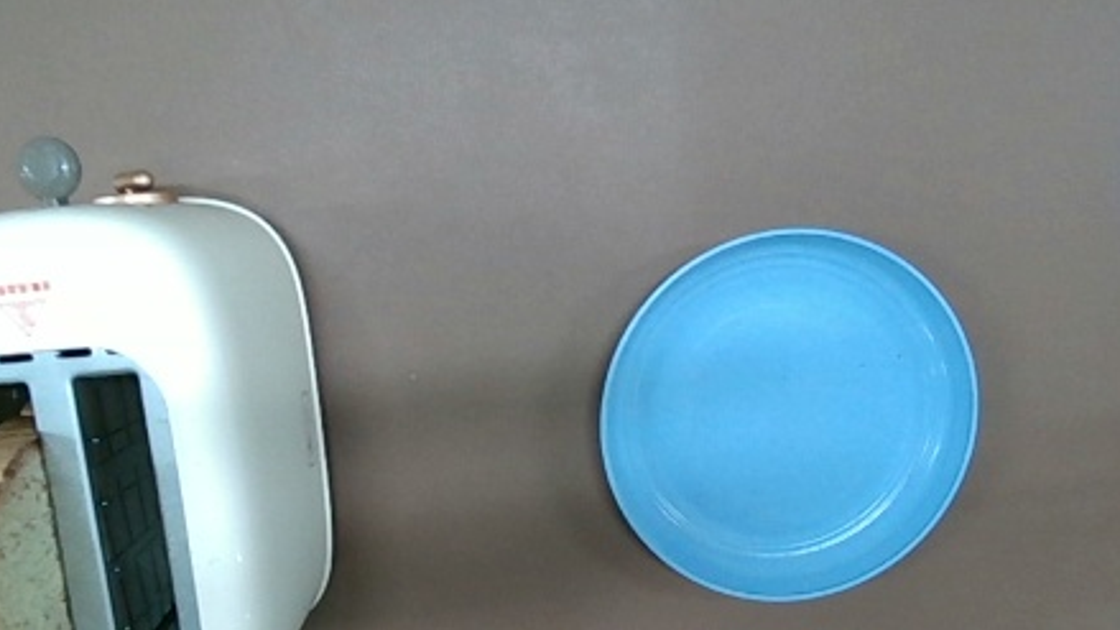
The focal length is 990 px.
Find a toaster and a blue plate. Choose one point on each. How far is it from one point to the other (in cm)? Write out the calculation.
Toaster: at (139, 322), depth ≈ 36.0 cm
Blue plate: at (789, 411), depth ≈ 53.2 cm
Difference in the image plane ≈ 28.6 cm
Depth difference = 53.2 - 36.0 = 17.2 cm
Straight-line distance = √(difference in the image plane² + depth difference²) = √(28.6² + 17.2²) = 33.4 cm
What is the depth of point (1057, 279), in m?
0.528
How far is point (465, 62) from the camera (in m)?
0.499
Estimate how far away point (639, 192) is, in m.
0.514
